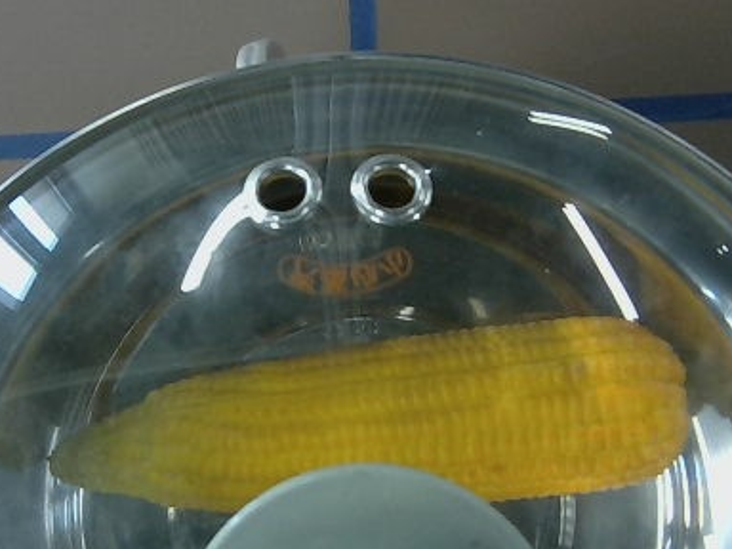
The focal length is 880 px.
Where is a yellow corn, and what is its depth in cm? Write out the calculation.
Pixel: (565, 405)
Edge pixels: (53, 457), (682, 394)
Span in pixels = √((682 - 53)² + (457 - 394)²) = 632 px
True span ≈ 17.0 cm
Distance from the camera = focal length · true span / span in pixels = 880 · 17.0 / 632 = 23.7 cm
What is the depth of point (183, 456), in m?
0.235
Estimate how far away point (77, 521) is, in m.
0.252
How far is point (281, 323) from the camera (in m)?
0.269
